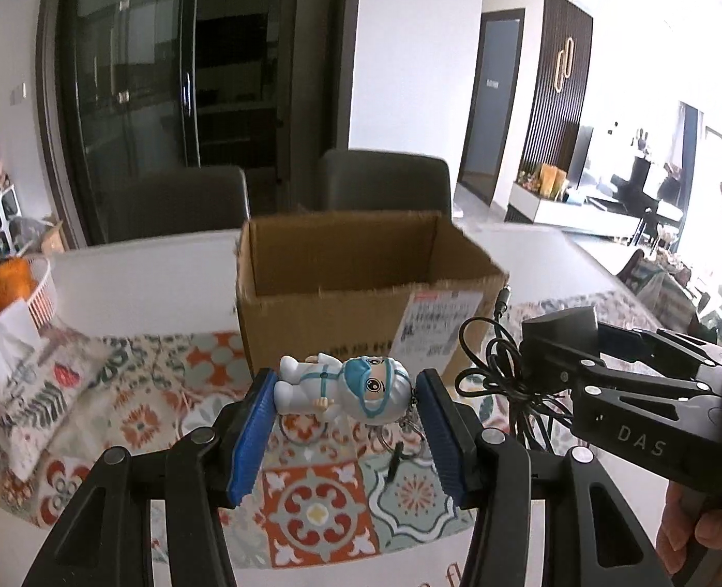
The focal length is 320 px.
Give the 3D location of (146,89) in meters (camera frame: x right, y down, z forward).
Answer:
(-0.985, -0.958, 0.995)

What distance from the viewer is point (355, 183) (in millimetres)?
811

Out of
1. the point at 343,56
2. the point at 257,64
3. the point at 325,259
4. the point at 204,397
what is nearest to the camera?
the point at 204,397

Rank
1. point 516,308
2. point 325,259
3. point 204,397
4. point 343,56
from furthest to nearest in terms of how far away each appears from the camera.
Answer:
point 343,56
point 516,308
point 325,259
point 204,397

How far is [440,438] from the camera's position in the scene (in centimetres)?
8.3

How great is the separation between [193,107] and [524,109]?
2564 mm

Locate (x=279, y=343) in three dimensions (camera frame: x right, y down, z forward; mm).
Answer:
(-64, 40, 244)

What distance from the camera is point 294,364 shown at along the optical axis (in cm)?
11.5

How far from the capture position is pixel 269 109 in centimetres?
267.2

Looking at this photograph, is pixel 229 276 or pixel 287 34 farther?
pixel 287 34

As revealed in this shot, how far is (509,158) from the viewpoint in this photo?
2537mm

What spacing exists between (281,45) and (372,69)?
1.646 feet

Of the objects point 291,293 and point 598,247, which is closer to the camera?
point 291,293

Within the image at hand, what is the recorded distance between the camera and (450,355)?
1.035 feet

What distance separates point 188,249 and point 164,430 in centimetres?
38.4

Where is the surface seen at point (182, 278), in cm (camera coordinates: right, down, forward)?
(-30.1, -2.6, 47.8)

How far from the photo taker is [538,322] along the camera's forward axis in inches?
6.16

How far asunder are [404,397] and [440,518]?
0.220 metres

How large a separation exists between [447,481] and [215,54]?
3.418 metres

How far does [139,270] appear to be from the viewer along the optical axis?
1.581 feet

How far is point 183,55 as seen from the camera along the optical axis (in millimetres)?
945

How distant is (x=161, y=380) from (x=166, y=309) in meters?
0.136

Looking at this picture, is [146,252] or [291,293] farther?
[146,252]
